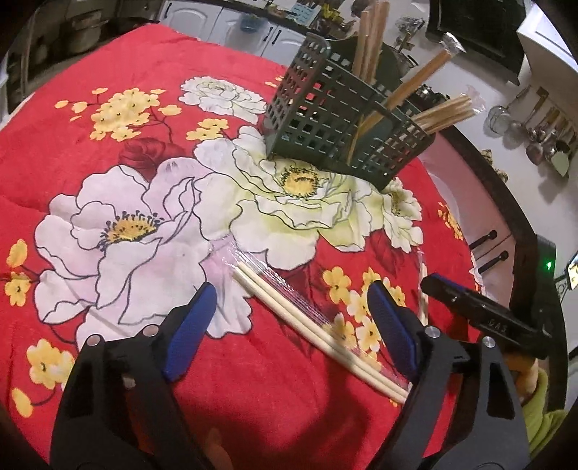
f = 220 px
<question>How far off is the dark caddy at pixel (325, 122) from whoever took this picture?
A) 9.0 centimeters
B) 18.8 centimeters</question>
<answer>B</answer>
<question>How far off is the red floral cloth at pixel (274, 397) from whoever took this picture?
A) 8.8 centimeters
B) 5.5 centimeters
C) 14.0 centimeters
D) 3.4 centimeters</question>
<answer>A</answer>
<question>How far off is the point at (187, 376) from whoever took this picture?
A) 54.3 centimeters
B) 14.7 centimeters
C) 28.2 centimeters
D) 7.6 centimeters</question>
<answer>D</answer>
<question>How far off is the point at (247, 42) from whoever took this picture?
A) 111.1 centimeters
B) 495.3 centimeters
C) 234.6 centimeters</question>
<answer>A</answer>
